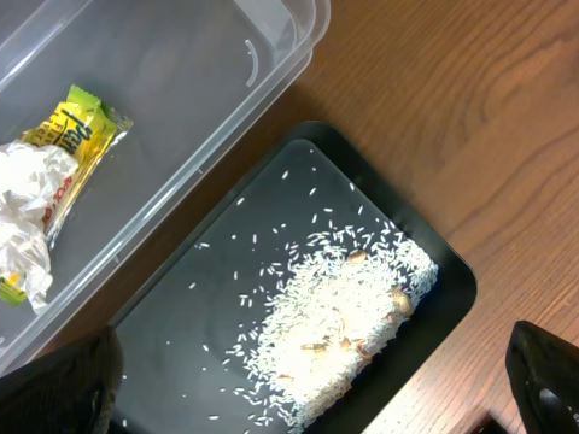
Which is closer to where the photo was taken from, the yellow-green packet at x=76, y=133 or the black tray at x=202, y=303?
=> the yellow-green packet
Distance, the black tray at x=202, y=303 to the yellow-green packet at x=76, y=133?
=> 140 mm
camera distance: the surface at x=567, y=373 less than the surface at x=132, y=107?
=> yes
